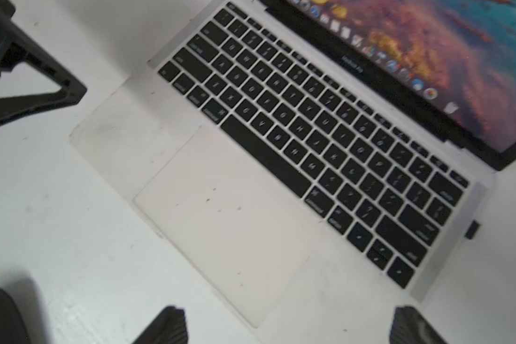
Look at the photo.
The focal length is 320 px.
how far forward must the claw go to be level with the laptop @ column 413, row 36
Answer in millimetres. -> 192
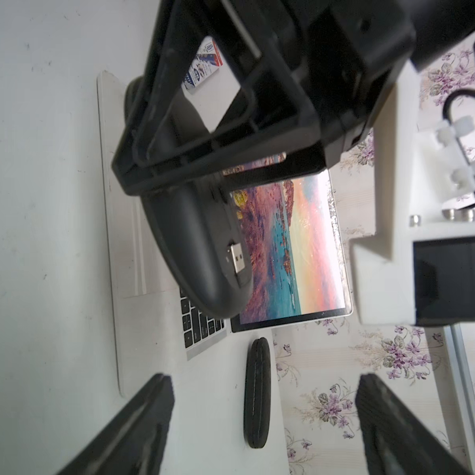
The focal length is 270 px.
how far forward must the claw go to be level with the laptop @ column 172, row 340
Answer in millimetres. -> 165
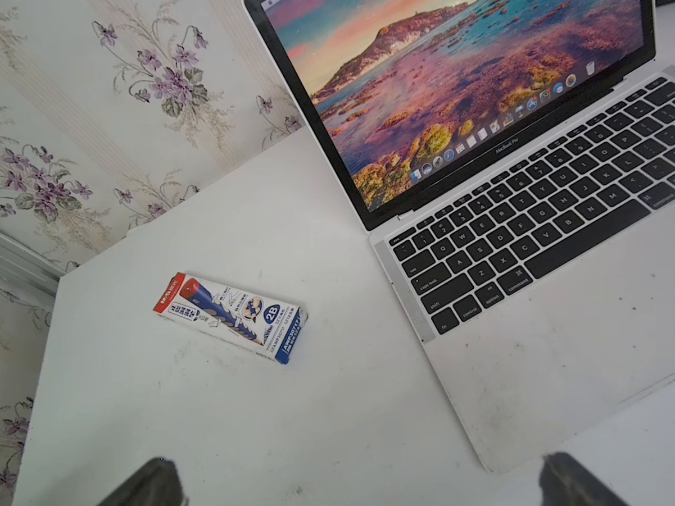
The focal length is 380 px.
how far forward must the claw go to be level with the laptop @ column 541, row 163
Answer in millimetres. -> 270
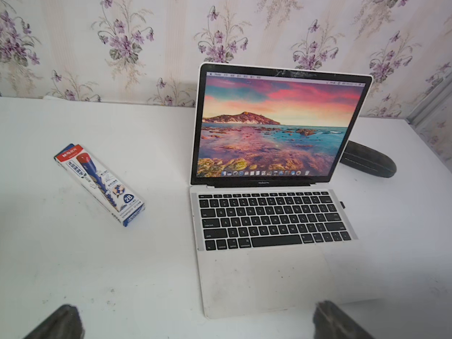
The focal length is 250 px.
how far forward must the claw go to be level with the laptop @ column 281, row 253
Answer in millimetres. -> 252
